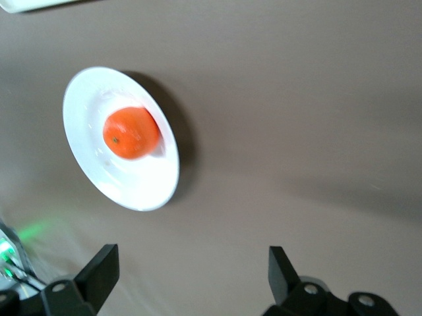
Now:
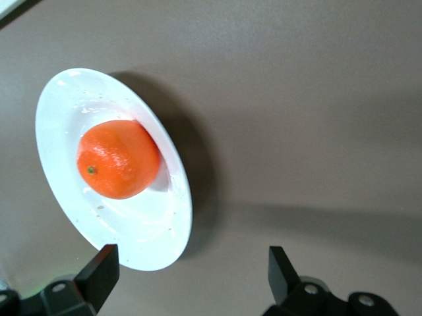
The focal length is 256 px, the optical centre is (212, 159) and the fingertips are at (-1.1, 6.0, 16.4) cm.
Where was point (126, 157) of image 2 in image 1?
[139, 134]
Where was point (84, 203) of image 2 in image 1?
[95, 159]
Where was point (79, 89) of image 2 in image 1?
[101, 81]
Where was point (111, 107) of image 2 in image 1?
[125, 95]
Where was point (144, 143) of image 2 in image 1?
[150, 124]
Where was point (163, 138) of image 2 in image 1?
[165, 124]
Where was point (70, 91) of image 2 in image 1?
[95, 81]
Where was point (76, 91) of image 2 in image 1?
[98, 82]
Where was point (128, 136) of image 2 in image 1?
[140, 119]
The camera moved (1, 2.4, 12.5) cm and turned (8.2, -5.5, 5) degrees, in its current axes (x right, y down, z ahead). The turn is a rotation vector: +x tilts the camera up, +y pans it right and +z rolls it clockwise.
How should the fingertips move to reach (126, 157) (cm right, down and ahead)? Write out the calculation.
In image 1: (139, 134)
Lens distortion: small
Without the rotation = (139, 134) rotated by (-8.2, 5.5, -5) degrees = (165, 176)
Shift in x = 165 - 126 = 39 px
Pixels from centre = 165 - 212 = -47 px
Depth = (focal length × move right - pixels from centre × move ahead) / shift = (256 × 1 - (-47) × 12.5) / 39 = (256 - (-587.5)) / 39 = 843.5 / 39 = 21.6 cm
Right of the camera = (x - centre x) × depth / focal length = (126 - 212) × 21.6 / 256 = -7.3 cm
Down from the camera = (y - centre y) × depth / focal length = (157 - 159) × 21.6 / 256 = -0.2 cm
From the fingertips = (right, down, depth) - fingertips = (-7.3, -0.2, 21.6) - (-1.1, 6.0, 16.4) = (-6.2, -6.2, 5.2) cm
Between the fingers? no
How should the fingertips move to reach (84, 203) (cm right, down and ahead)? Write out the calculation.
In image 1: (95, 159)
Lens distortion: small
Without the rotation = (95, 159) rotated by (-8.2, 5.5, -5) degrees = (124, 204)
Shift in x = 124 - 84 = 40 px
Pixels from centre = 124 - 212 = -88 px
Depth = (focal length × move right - pixels from centre × move ahead) / shift = (256 × 1 - (-88) × 12.5) / 40 = (256 - (-1100)) / 40 = 1356 / 40 = 33.9 cm
Right of the camera ≈ -17.1 cm
Down from the camera ≈ 5.9 cm
From the fingertips = (right, down, depth) - fingertips = (-17.1, 5.9, 33.9) - (-1.1, 6.0, 16.4) = (-16.0, -0.1, 17.5) cm
Between the fingers? no
